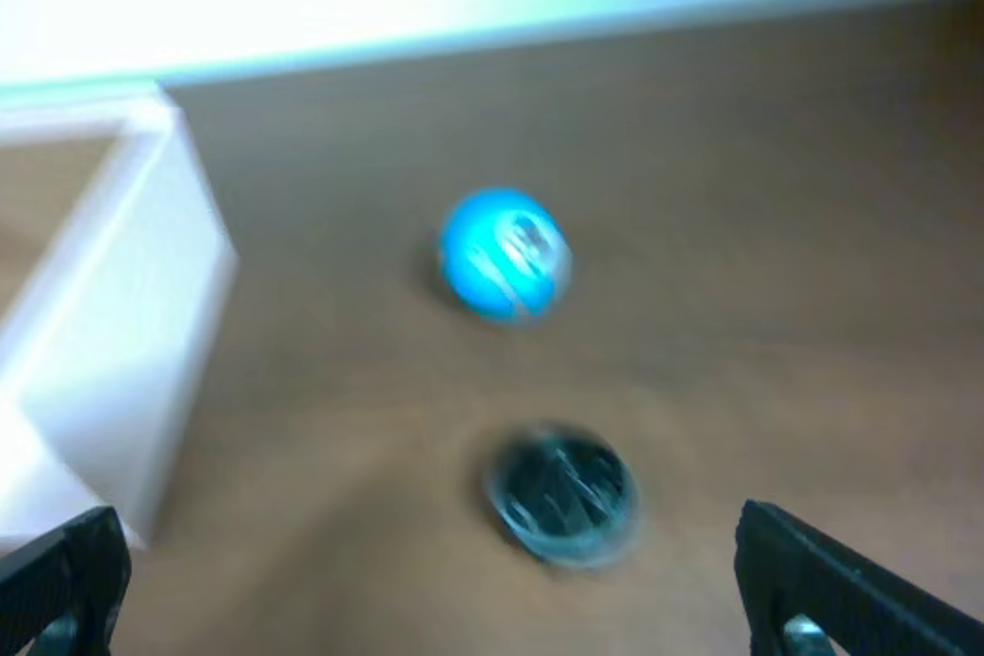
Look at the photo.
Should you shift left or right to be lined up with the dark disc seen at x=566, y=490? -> Right
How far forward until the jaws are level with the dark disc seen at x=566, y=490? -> Around 10.2 centimetres
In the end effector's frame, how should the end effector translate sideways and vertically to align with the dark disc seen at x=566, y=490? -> 5.4 centimetres to the right / 7.6 centimetres down
